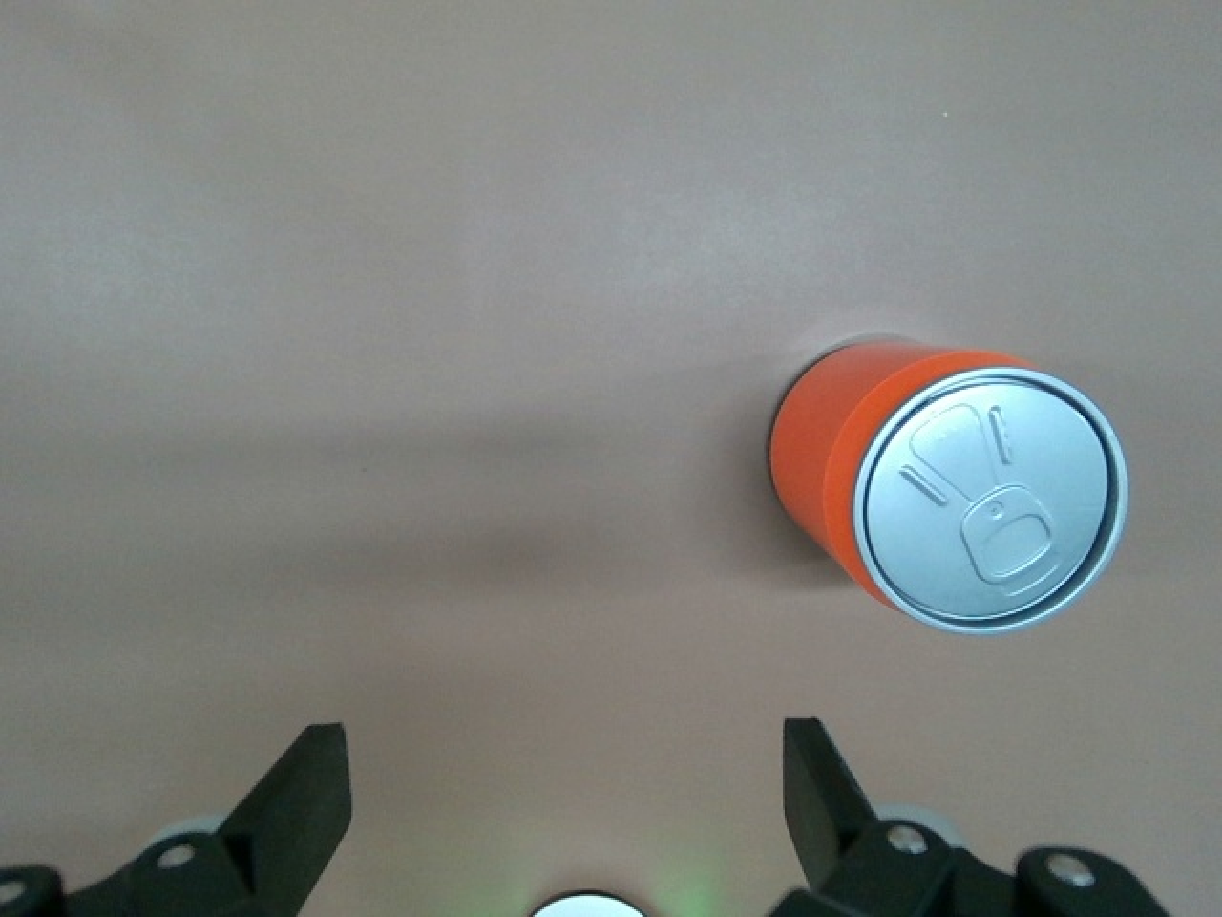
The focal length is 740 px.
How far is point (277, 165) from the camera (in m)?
0.594
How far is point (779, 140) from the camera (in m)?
0.588
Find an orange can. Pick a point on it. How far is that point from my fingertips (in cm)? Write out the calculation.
Where the fingertips would meet: at (567, 730), depth ≈ 16.4 cm
Orange can: at (961, 478), depth ≈ 43.5 cm
Ahead = object depth - fingertip depth = 43.5 - 16.4 = 27.1 cm
Right of the fingertips ≈ 21.5 cm
Down from the fingertips ≈ -5.0 cm
Straight-line distance = sqrt(ahead^2 + right^2 + down^2) = sqrt(27.1^2 + 21.5^2 + (-5.0)^2) = 35.0 cm
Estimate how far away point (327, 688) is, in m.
0.682
